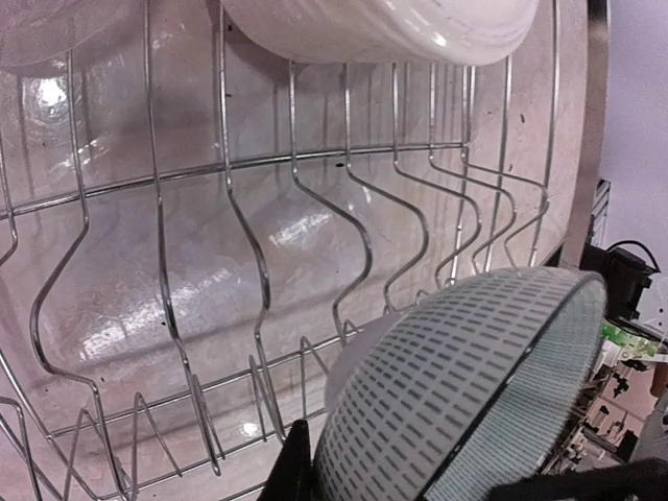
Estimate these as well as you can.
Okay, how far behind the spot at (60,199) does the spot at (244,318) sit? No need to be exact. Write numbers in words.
seventy-seven millimetres

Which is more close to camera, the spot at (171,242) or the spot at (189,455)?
the spot at (171,242)

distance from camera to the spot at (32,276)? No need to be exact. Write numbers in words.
one hundred twenty-nine millimetres

